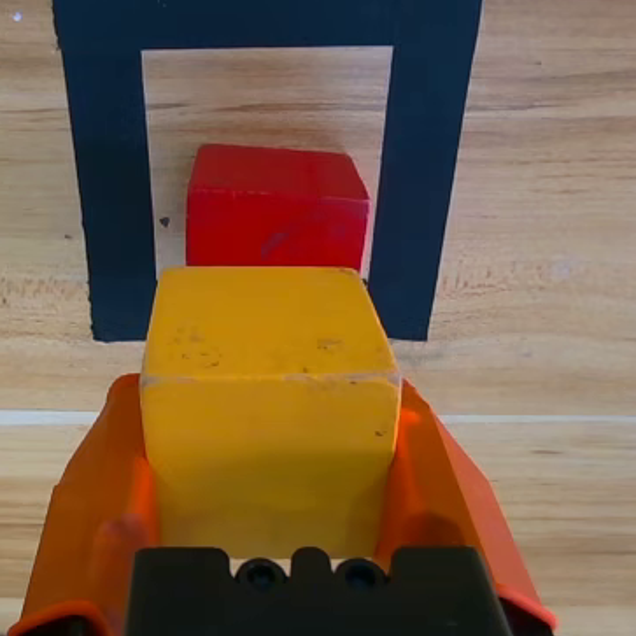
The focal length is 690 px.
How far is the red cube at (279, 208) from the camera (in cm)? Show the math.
Actual size: about 3.9 cm
Edges: (186, 203), (368, 213)
Apparent size = sqrt((368 - 186)^2 + (213 - 203)^2) = 182 px
Distance from the camera = focal length * actual size / apparent size = 690 * 3.9 / 182 = 14.8 cm
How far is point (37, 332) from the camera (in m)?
0.211
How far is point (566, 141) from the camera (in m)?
0.178
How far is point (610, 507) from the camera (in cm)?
24.2
